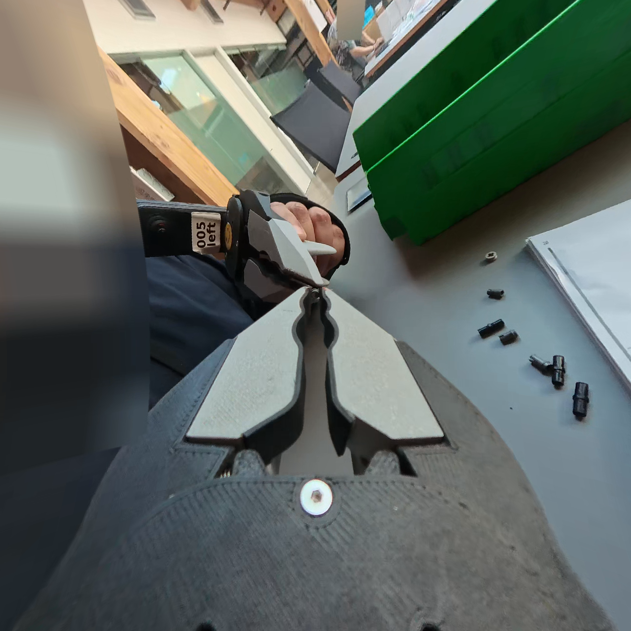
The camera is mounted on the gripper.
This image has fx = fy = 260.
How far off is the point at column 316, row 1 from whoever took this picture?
4.081 metres
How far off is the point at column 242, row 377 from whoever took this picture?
0.080 metres
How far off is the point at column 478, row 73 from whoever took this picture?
0.330 metres
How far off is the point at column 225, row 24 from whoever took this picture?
4.122 metres
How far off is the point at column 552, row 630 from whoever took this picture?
0.036 metres
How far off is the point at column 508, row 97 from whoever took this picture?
0.196 metres
